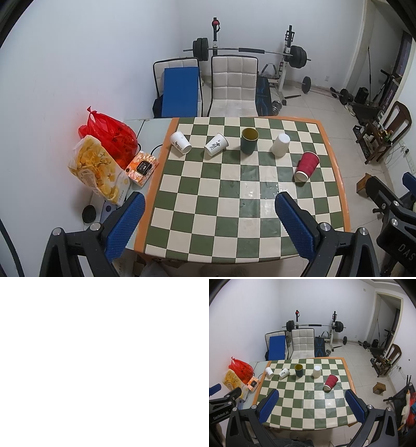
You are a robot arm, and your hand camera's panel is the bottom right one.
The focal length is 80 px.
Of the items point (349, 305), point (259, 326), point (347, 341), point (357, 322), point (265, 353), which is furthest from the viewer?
point (347, 341)

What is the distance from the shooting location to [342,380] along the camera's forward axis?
0.708 metres

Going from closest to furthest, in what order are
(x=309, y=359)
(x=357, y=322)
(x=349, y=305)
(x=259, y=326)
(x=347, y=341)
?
(x=309, y=359)
(x=259, y=326)
(x=349, y=305)
(x=357, y=322)
(x=347, y=341)

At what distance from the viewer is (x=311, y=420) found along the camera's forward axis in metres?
0.468

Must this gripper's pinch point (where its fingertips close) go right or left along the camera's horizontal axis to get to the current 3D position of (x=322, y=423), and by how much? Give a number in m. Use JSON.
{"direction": "right", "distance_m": 0.071}

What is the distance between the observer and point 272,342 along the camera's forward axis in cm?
125.6

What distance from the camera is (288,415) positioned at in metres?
0.484

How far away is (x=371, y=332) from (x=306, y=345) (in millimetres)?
2766

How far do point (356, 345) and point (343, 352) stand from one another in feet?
2.779

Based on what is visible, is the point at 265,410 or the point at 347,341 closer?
the point at 265,410

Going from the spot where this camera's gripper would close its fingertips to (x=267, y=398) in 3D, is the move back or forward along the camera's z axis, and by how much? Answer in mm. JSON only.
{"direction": "back", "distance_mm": 46}

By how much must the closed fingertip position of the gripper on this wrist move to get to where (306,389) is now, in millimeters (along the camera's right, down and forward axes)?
(-46, 157, 509)

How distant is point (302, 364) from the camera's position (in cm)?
84.0

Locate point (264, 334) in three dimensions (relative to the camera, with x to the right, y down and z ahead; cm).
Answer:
(-88.3, -59.8, 122.7)

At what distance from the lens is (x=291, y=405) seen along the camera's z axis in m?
0.544

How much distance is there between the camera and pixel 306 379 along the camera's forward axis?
71.4 cm

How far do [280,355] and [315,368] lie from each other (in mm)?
857

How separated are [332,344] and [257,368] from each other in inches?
91.86

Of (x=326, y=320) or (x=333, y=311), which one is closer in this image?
(x=333, y=311)

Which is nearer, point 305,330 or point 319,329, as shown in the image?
point 305,330

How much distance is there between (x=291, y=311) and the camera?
1.837 m

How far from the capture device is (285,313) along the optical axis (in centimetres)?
185.9

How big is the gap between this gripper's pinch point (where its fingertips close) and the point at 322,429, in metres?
0.495

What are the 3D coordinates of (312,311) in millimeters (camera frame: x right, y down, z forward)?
(33, -1587, 1902)

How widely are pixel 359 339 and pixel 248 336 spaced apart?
339.6 cm

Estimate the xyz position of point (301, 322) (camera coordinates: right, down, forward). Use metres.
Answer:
(-0.327, -1.330, 2.147)

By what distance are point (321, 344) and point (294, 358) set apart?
3.510 ft
